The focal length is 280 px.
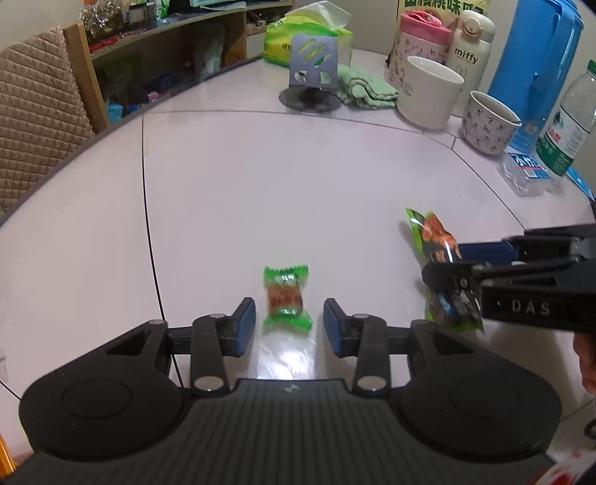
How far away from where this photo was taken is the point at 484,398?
4.5 cm

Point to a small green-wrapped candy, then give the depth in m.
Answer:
[287,297], 0.167 m

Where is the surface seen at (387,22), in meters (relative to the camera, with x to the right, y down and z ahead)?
(0.368, -0.807, 0.775)

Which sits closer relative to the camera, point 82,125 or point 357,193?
point 357,193

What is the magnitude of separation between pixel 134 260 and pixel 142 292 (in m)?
0.031

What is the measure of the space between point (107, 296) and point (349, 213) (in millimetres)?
210

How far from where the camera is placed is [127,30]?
1.837 feet

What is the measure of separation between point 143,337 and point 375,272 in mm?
166

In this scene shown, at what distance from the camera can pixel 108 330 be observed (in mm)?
160

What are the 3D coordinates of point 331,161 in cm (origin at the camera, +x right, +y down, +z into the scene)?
(4.2, -7.6, 27.7)

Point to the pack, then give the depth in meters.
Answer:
(434,246), 0.188 meters

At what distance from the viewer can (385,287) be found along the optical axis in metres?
0.195

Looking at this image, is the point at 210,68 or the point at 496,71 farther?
the point at 210,68

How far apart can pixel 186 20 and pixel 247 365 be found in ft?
3.065

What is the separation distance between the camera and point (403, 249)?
21.6 centimetres

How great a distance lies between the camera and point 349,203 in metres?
0.242

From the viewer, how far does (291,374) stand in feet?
0.512

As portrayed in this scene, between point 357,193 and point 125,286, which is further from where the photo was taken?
point 357,193

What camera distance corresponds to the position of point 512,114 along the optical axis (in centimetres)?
28.3
